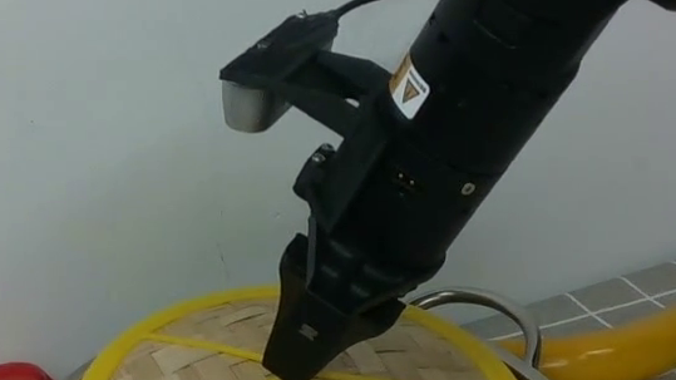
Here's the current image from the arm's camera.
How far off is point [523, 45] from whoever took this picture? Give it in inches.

15.3

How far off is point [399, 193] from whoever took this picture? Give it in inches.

17.0

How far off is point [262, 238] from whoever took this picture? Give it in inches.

25.7

